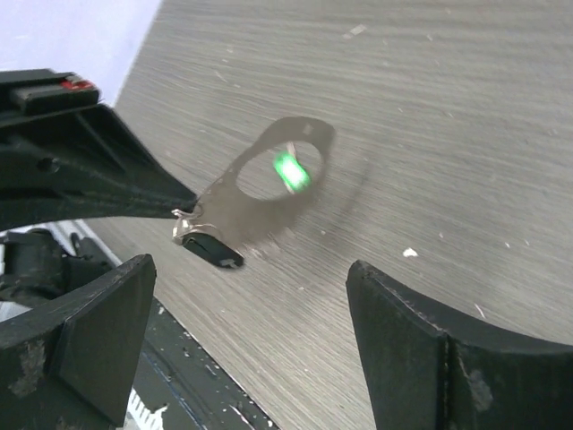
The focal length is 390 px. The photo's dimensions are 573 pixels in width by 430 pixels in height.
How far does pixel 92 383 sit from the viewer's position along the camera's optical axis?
3.57 inches

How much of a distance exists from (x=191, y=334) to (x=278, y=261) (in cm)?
14.0

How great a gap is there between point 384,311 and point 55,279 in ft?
1.543

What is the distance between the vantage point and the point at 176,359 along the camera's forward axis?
431 mm

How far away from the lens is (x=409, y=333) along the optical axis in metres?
0.092

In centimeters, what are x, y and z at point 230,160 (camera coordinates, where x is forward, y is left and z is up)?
(47.0, 6.9, 6.6)

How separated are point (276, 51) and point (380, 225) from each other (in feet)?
0.853

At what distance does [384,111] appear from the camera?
1.205 ft

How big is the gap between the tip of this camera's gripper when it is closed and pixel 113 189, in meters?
0.092

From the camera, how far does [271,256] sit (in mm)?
396

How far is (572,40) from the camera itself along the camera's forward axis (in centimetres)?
29.7

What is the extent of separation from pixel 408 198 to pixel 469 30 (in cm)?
15.4

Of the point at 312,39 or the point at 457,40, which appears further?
the point at 312,39

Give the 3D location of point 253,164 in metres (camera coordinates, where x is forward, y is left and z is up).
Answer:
(0.443, 0.038, 0.058)

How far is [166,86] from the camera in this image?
23.22 inches

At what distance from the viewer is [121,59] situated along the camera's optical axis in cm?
74.2

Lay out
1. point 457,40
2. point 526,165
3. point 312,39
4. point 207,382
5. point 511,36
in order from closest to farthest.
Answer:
point 526,165 < point 511,36 < point 457,40 < point 207,382 < point 312,39

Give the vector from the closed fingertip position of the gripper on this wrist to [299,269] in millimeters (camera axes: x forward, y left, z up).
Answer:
(226, -26, -32)

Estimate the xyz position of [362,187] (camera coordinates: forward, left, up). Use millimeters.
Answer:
(360, -68, 25)

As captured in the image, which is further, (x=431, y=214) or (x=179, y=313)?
(x=179, y=313)

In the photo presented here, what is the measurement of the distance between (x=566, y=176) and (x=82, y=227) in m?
0.640

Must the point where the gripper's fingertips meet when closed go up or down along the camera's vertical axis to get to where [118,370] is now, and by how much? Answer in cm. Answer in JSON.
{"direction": "down", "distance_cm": 2.5}

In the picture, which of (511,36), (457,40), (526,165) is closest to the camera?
(526,165)

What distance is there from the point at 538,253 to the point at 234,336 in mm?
275

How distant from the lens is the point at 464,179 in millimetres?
313

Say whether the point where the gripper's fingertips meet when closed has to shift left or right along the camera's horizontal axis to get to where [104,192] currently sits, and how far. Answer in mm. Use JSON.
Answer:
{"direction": "left", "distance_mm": 78}

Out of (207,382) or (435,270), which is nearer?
(435,270)
